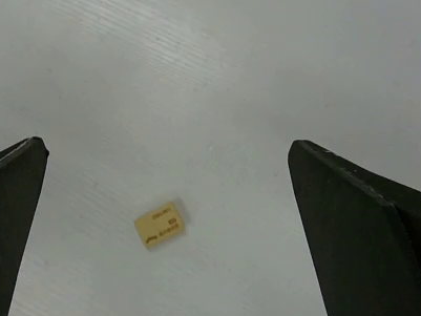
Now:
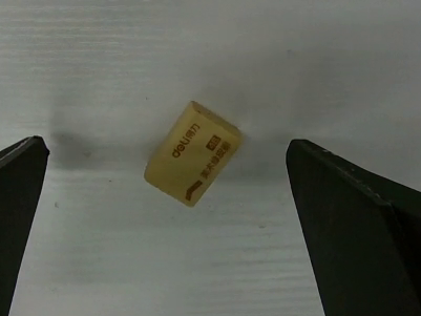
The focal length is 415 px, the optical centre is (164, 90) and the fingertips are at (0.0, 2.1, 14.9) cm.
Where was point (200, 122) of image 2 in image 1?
[172, 208]
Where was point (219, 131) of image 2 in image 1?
[177, 217]
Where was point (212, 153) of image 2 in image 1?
[169, 226]
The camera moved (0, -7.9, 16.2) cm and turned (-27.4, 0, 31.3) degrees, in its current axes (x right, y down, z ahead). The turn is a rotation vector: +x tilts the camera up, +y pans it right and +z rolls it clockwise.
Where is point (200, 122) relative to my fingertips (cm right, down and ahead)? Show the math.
Match in image 1: (172, 208)
Lens distortion: small
With the camera's turn undone = (172, 208) rotated by (27.4, 0, -31.3) degrees = (178, -6)
Disparity in y = -6 - 122 = -128 px
Pixels from centre = -6 - 90 = -96 px
Depth = (focal length * move down - pixels from centre * move ahead) / disparity = (415 * (-7.9) - (-96) * 16.2) / (-128) = (-3278.5 - (-1555.2)) / (-128) = -1723.3 / (-128) = 13.5 cm
Right of the camera = (x - centre x) * depth / focal length = (200 - 164) * 13.5 / 415 = 1.2 cm
Down from the camera = (y - centre y) * depth / focal length = (122 - 90) * 13.5 / 415 = 1.0 cm
From the fingertips = (right, down, depth) - fingertips = (1.2, 1.0, 13.5) - (0.0, 2.1, 14.9) = (1.2, -1.1, -1.4) cm
Is that point where the fingertips would close? no
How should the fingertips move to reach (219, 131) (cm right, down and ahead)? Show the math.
Match in image 1: (177, 217)
Lens distortion: small
With the camera's turn undone = (177, 217) rotated by (27.4, 0, -31.3) degrees = (186, -1)
Disparity in y = -1 - 131 = -132 px
Pixels from centre = -1 - 90 = -91 px
Depth = (focal length * move down - pixels from centre * move ahead) / disparity = (415 * (-7.9) - (-91) * 16.2) / (-132) = (-3278.5 - (-1474.2)) / (-132) = -1804.3 / (-132) = 13.7 cm
Right of the camera = (x - centre x) * depth / focal length = (219 - 164) * 13.7 / 415 = 1.8 cm
Down from the camera = (y - centre y) * depth / focal length = (131 - 90) * 13.7 / 415 = 1.4 cm
From the fingertips = (right, down, depth) - fingertips = (1.8, 1.4, 13.7) - (0.0, 2.1, 14.9) = (1.8, -0.7, -1.2) cm
Is that point where the fingertips would close? maybe
